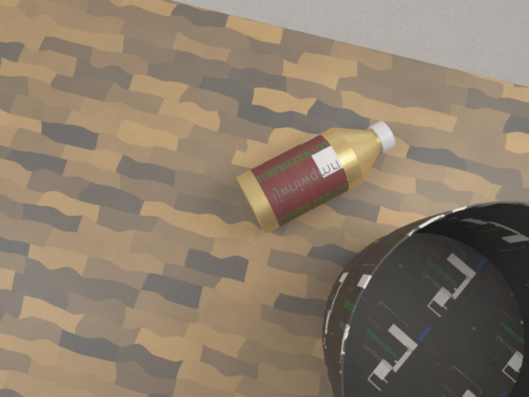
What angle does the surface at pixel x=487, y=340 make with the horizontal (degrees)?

about 0°

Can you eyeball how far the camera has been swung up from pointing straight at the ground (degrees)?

about 8°

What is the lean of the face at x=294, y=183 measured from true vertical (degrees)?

about 82°

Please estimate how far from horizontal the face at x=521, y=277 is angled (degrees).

about 84°

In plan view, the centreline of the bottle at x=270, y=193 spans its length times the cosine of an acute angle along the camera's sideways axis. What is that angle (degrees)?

about 28°

